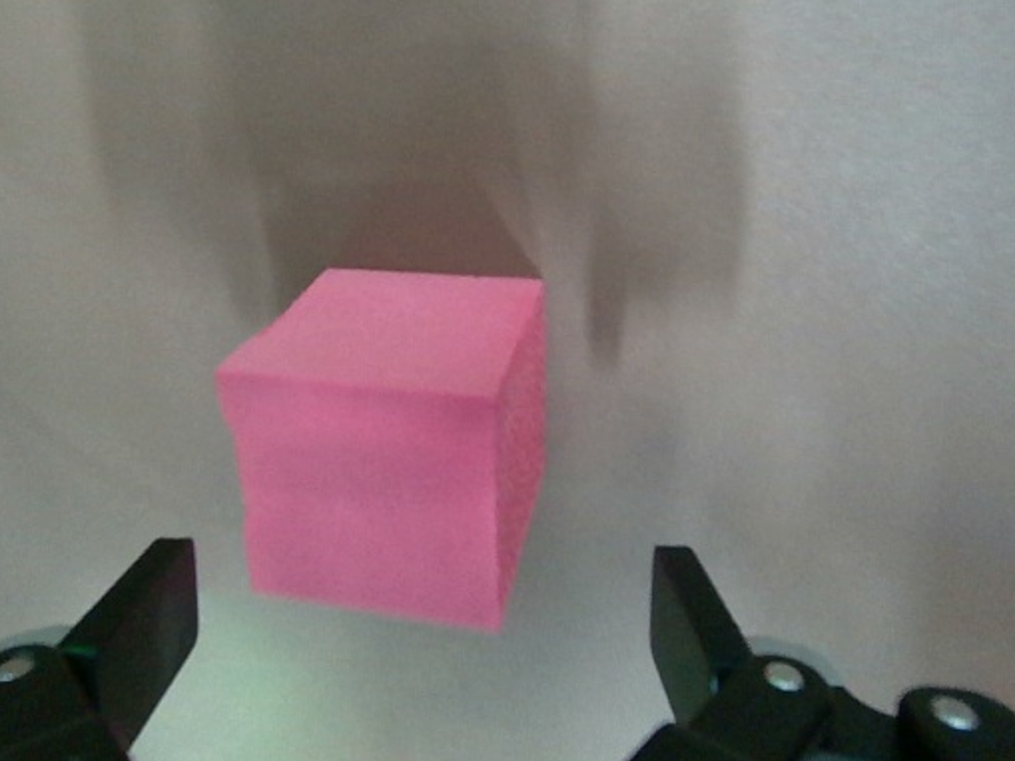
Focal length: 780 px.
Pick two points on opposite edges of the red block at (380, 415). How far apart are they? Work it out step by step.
Real size ~ 8.0 cm
Endpoints: (370, 609), (388, 271)
Size in the image = sqrt((388 - 370)**2 + (609 - 271)**2) = 338 px
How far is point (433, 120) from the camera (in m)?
0.18
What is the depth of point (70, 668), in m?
0.11
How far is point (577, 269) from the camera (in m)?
0.19
